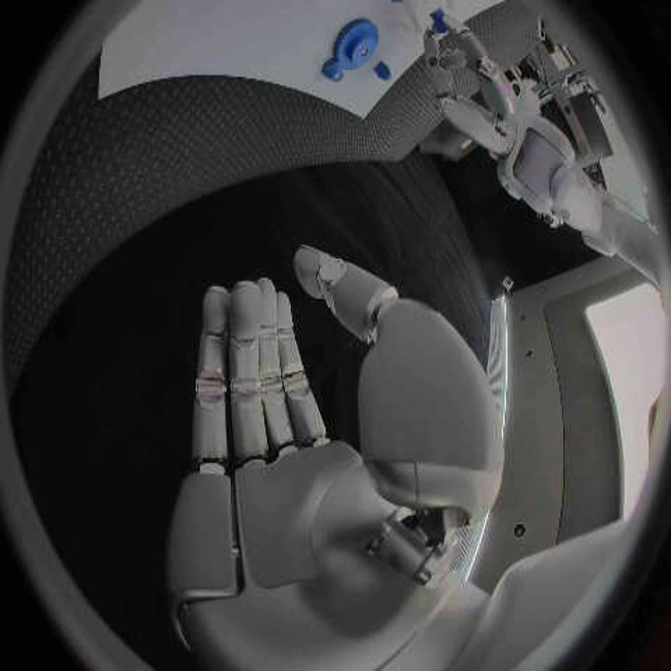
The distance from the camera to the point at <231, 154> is 17.8 centimeters.
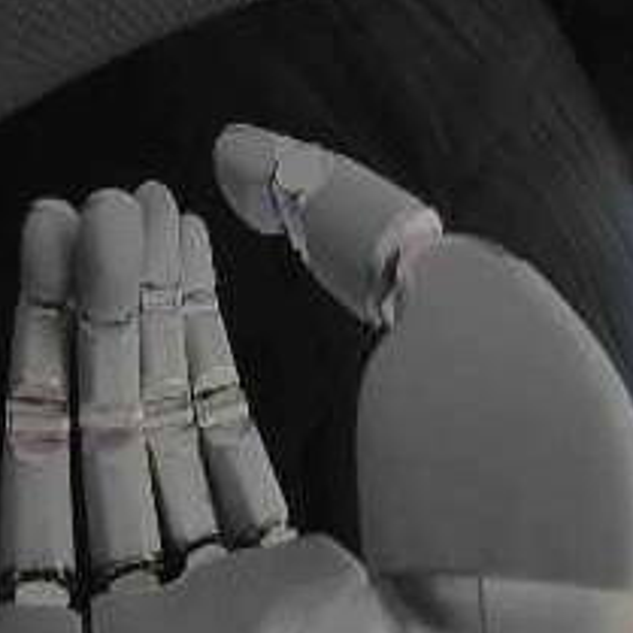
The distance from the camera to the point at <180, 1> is 26.6 centimeters.
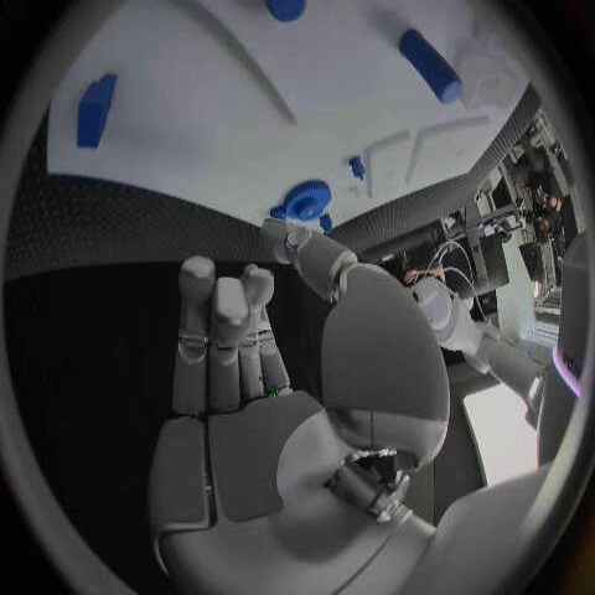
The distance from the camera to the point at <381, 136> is 12.1 centimeters.
